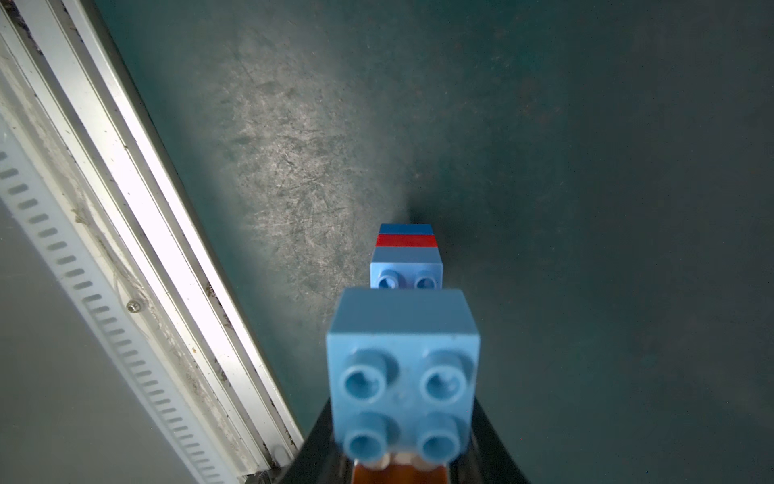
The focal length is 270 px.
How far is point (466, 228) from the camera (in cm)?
21.0
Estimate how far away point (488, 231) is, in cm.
21.1
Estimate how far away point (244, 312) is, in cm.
23.6
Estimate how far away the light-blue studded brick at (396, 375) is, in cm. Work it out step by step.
True size ~ 3.1 cm
Edge pixels: (329, 375), (476, 377)
Size in pixels = sqrt((476 - 329)**2 + (377 - 375)**2) = 147 px
Depth = focal length * true size / size in pixels = 270 * 3.1 / 147 = 5.7 cm
